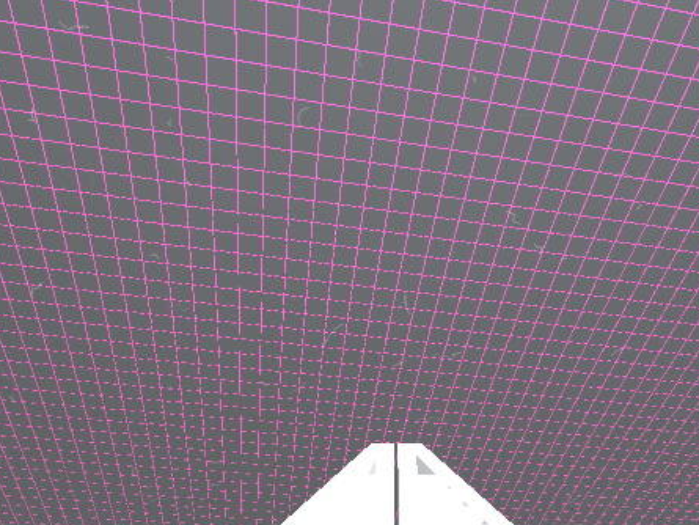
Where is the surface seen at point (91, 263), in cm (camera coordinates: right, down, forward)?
(-13.2, 0.0, 28.2)

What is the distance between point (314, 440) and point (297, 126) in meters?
0.225

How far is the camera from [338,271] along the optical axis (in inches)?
10.83

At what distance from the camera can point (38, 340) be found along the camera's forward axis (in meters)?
0.316

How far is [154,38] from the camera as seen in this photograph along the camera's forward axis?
215mm

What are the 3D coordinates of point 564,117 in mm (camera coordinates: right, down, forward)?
(98, -66, 219)

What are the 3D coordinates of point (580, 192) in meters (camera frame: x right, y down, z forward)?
(0.115, -0.035, 0.239)

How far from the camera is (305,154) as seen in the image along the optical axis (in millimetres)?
238

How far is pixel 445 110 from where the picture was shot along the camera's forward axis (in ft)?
0.727

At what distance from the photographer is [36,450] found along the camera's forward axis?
0.376 meters

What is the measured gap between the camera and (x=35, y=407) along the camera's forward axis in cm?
35.0

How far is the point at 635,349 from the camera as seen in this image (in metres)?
0.296

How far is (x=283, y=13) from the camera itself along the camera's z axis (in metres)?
0.205
